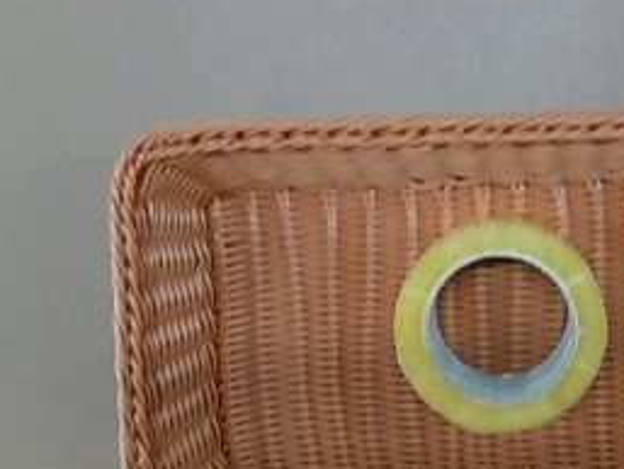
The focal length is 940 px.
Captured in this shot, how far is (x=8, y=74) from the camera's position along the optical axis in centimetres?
58.4

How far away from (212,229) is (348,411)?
13.2 centimetres

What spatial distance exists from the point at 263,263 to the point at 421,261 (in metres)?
0.108

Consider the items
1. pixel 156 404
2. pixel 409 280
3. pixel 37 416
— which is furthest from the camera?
pixel 37 416

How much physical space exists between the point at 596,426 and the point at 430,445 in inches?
3.81

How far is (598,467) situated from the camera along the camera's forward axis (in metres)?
0.535

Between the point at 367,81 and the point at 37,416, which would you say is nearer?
the point at 367,81

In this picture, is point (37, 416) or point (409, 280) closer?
point (409, 280)

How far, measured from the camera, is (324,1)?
54.4cm

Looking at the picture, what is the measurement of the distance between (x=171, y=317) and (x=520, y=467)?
0.217 meters

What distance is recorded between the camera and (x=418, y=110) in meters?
0.540

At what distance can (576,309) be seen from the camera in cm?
47.7

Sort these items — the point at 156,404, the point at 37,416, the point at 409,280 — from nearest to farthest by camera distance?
the point at 409,280 < the point at 156,404 < the point at 37,416

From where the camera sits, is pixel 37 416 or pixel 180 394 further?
pixel 37 416

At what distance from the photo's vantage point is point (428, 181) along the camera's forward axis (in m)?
0.533

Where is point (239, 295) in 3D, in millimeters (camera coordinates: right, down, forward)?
(-40, 35, 564)

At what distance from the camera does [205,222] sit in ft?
1.843

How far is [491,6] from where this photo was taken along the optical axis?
1.726 ft

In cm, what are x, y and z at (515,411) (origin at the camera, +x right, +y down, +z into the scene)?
(10.7, 9.3, 48.9)

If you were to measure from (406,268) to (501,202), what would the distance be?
67 mm

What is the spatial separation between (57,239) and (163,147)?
11.7 centimetres

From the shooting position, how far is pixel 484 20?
0.528 metres

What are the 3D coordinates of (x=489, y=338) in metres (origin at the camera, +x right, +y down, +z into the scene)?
(0.103, 0.061, 0.541)
